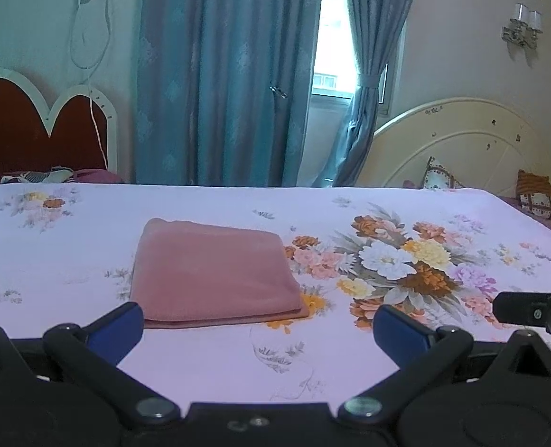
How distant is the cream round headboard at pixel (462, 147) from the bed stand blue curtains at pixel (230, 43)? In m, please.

1.46

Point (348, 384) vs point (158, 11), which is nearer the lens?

point (348, 384)

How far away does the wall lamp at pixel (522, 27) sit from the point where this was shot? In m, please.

1.57

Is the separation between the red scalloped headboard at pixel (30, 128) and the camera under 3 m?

Yes.

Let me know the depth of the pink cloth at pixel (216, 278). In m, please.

0.54

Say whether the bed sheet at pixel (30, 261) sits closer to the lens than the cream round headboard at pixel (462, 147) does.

Yes.

